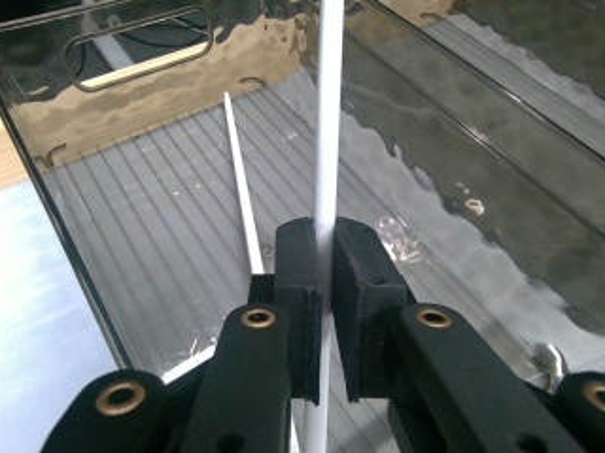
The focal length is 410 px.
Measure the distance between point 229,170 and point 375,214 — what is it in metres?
0.088

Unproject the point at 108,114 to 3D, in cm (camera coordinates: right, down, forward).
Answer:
(-11.7, -6.8, 24.1)

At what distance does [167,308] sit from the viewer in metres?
0.191

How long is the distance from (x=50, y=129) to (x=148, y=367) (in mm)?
147

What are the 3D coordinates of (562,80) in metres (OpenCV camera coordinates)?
(0.196, -0.111, 0.316)

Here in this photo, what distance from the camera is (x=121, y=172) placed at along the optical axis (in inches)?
9.14

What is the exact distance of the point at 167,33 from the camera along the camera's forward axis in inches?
9.71

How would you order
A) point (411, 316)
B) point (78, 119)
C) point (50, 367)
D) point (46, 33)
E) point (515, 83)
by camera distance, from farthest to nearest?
1. point (515, 83)
2. point (78, 119)
3. point (46, 33)
4. point (50, 367)
5. point (411, 316)

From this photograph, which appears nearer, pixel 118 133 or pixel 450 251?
pixel 450 251

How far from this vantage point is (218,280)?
0.657 feet

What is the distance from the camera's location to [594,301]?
199 mm

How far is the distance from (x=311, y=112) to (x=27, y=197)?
175 millimetres

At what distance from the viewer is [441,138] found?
225 millimetres

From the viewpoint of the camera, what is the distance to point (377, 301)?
7.6cm

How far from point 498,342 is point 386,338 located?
0.151 m

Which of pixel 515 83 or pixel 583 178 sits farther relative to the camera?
pixel 515 83

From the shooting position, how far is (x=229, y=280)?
7.89 inches
